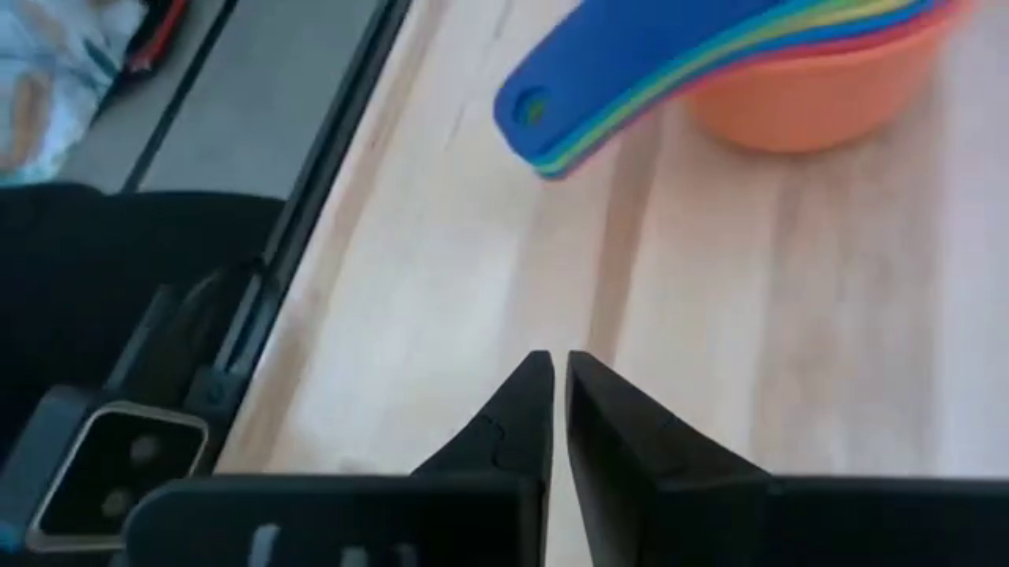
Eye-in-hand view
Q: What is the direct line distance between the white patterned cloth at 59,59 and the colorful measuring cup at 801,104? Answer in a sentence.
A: The Euclidean distance from the white patterned cloth at 59,59 to the colorful measuring cup at 801,104 measures 189.2 cm.
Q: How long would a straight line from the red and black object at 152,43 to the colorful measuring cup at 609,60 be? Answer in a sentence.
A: Measured in 3D, the distance from the red and black object at 152,43 to the colorful measuring cup at 609,60 is 192.2 cm.
